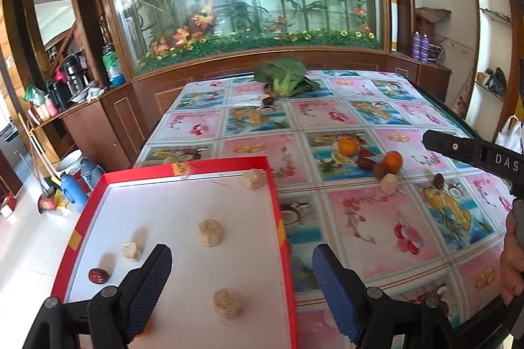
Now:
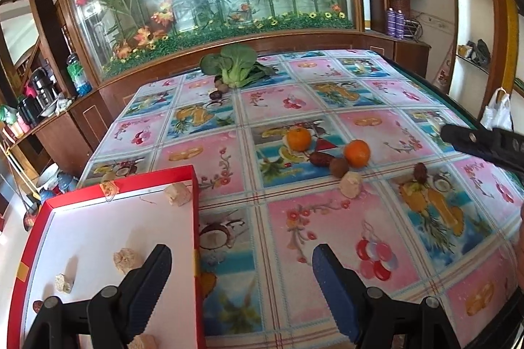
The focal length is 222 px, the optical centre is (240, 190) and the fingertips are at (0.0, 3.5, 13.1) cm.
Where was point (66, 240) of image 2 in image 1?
[129, 213]
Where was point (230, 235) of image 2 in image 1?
[300, 215]
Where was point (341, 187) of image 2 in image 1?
[381, 186]
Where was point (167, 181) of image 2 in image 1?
[240, 168]
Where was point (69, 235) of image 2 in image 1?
[133, 209]
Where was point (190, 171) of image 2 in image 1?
[263, 161]
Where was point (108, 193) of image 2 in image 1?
[183, 172]
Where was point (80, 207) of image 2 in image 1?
[145, 184]
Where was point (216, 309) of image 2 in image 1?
[294, 271]
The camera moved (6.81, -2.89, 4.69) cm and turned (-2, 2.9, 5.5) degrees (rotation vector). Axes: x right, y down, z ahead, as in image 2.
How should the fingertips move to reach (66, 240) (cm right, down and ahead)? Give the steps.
Same point in image 1: (129, 213)
Lens distortion: too large to triangulate
Estimated depth ≈ 21.8 cm
Right of the camera ≈ -22.8 cm
Down from the camera ≈ 6.6 cm
Offset = (right, down, depth) − fingertips = (-22.8, 6.6, 21.8) − (0.0, 3.5, 13.1) = (-22.8, 3.1, 8.7) cm
Between the fingers? no
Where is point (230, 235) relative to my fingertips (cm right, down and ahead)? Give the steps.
Same point in image 1: (300, 215)
Lens distortion: small
Corrected for the turn = (300, 215) rotated by (2, -2.9, -5.5) degrees = (290, 202)
Shift in x = 290 − 230 = 60 px
Pixels from centre = 290 − 240 = 50 px
Depth = (focal length × move right − pixels from centre × move ahead) ÷ shift = (222 × 6.81 − 50 × 4.69) ÷ 60 = (1511.82 − 234.5) ÷ 60 = 1277.32 ÷ 60 = 21.3 cm
Right of the camera = (x − centre x) × depth ÷ focal length = (230 − 240) × 21.3 ÷ 222 = -1.0 cm
Down from the camera = (y − centre y) × depth ÷ focal length = (235 − 190) × 21.3 ÷ 222 = 4.3 cm
Offset = (right, down, depth) − fingertips = (-1.0, 4.3, 21.3) − (0.0, 3.5, 13.1) = (-1.0, 0.8, 8.2) cm
Between the fingers? no
